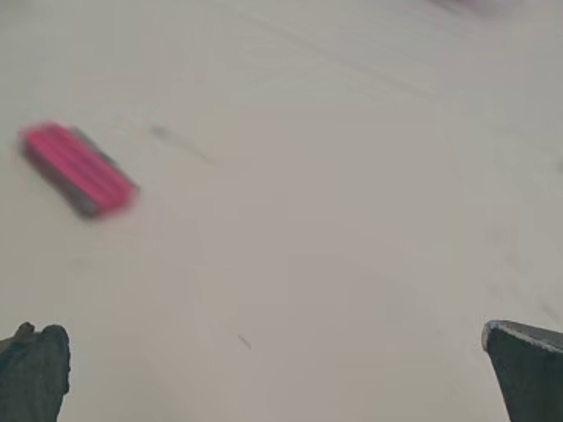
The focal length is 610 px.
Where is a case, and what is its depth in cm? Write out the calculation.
Position in the image: (77, 168)
Endpoints: (56, 188), (97, 146)
Span in the image = √((97 - 56)² + (188 - 146)²) = 59 px
Physical span ≈ 2.1 cm
Depth = focal length × physical span / span in the image = 610 × 2.1 / 59 = 21.7 cm
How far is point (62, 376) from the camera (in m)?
0.10
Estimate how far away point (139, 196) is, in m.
0.22
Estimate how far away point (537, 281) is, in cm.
24.3
